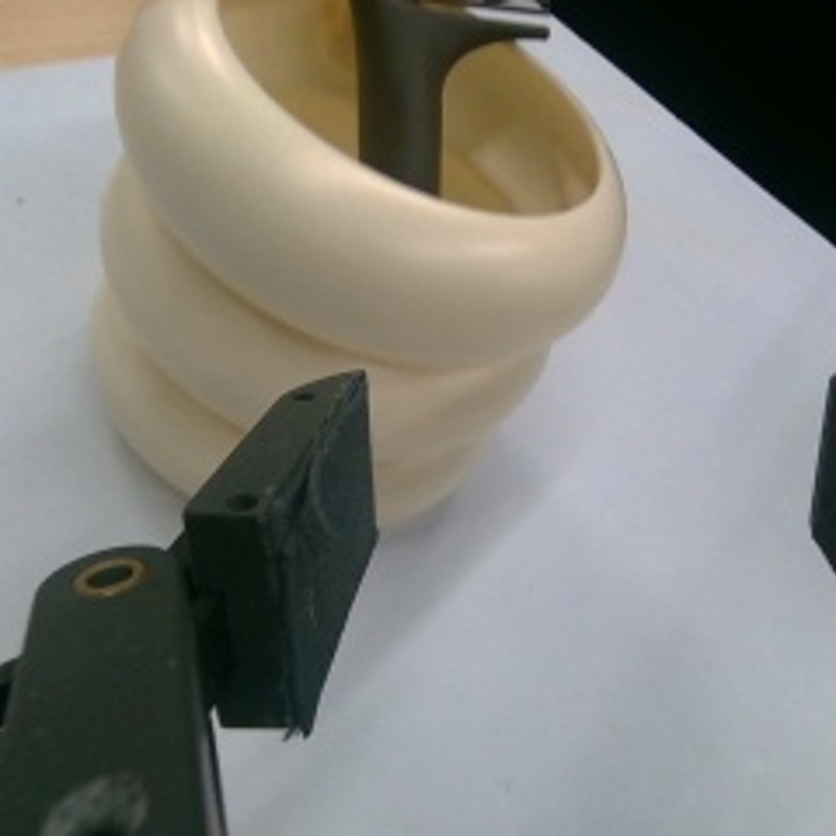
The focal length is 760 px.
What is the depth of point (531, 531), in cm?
22.2
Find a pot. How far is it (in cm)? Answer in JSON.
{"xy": [322, 297], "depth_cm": 12.4}
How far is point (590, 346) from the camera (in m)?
0.290
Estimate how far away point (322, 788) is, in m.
0.155
